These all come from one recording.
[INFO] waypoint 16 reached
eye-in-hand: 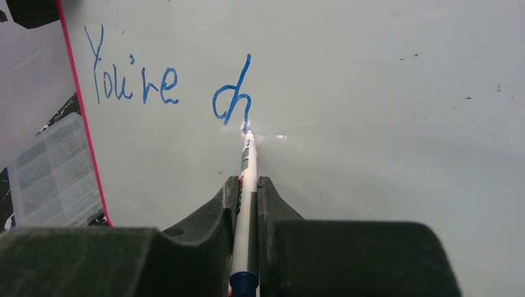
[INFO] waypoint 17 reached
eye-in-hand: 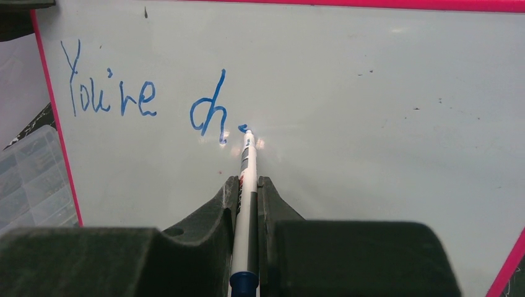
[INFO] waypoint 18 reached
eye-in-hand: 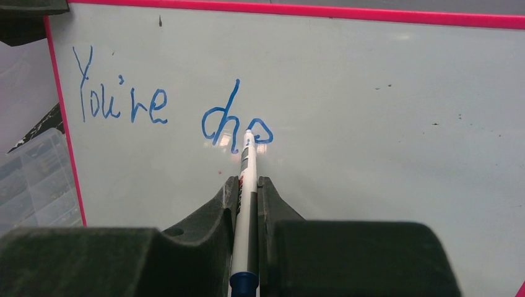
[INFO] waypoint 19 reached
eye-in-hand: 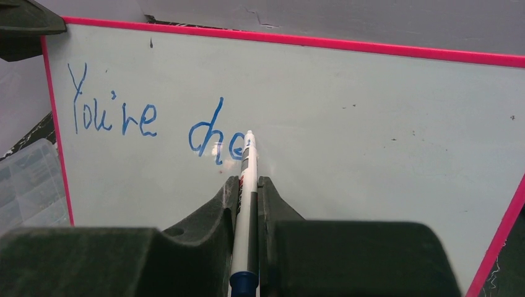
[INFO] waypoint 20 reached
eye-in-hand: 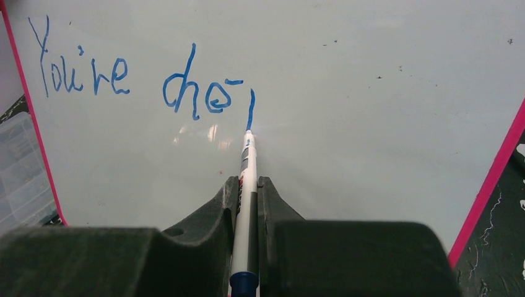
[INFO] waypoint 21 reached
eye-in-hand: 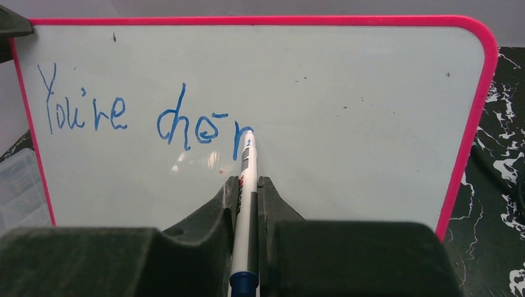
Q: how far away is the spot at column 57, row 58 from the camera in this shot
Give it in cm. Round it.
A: 26
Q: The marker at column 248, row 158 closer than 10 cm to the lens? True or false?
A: false
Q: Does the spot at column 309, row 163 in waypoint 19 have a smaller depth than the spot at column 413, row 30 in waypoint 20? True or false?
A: false
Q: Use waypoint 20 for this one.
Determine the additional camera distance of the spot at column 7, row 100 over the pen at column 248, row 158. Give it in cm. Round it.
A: 38
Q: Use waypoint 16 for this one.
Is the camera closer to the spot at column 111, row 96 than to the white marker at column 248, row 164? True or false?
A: false
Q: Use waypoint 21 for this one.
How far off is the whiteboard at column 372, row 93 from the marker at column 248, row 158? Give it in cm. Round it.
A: 9
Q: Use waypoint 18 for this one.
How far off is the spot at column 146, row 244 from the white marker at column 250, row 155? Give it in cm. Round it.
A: 13
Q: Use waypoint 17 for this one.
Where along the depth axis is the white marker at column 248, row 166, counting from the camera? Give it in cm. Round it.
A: 15
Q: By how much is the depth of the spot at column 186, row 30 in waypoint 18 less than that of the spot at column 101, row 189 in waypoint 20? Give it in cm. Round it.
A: 9
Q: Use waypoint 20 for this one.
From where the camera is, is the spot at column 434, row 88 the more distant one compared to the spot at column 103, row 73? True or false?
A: false
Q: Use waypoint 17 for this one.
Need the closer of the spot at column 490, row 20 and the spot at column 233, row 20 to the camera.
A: spot at column 490, row 20
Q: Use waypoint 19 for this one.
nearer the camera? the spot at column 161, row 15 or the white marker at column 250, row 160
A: white marker at column 250, row 160
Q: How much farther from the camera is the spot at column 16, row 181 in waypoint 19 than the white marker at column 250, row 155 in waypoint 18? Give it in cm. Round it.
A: 26
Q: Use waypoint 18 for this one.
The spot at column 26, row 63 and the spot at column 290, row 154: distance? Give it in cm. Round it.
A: 63
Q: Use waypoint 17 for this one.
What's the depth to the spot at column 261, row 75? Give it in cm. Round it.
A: 19
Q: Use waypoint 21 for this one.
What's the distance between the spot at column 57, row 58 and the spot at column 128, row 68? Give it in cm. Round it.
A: 9
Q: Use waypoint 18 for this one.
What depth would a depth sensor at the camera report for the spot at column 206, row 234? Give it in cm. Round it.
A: 7
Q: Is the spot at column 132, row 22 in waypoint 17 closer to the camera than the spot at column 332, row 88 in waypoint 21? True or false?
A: false
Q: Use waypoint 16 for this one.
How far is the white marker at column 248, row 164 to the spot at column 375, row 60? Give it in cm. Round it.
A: 9
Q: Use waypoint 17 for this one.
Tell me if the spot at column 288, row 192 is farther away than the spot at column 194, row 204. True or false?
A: false
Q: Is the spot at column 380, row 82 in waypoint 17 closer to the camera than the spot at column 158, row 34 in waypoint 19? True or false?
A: true
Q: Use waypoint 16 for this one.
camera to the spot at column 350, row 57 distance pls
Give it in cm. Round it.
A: 15
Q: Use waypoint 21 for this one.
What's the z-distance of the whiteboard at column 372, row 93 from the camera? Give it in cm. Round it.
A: 17
